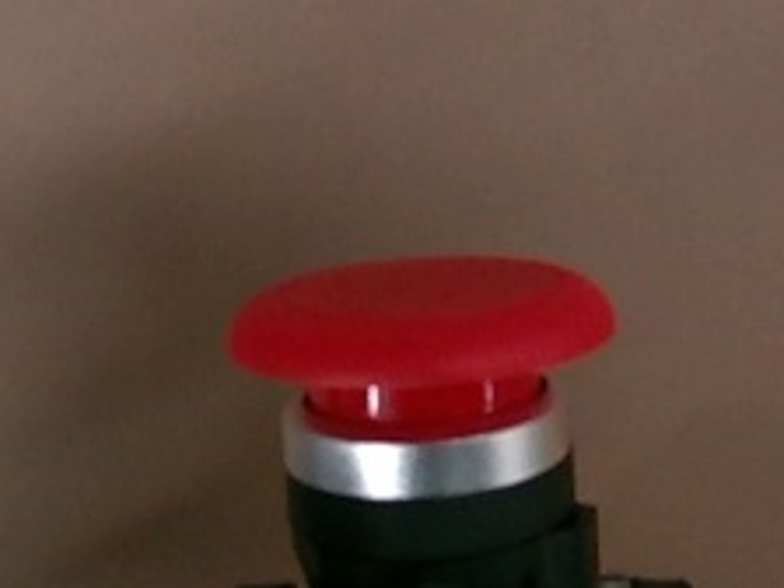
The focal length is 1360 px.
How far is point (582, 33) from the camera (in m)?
0.400
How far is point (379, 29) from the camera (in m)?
0.398
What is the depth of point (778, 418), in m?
0.421
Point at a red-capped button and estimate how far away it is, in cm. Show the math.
Location: (421, 348)
Edge pixels: (232, 346), (600, 346)
Apparent size = 600 - 232 = 368 px
Physical size ~ 3.8 cm
Distance = focal length * physical size / apparent size = 1360 * 3.8 / 368 = 14.0 cm
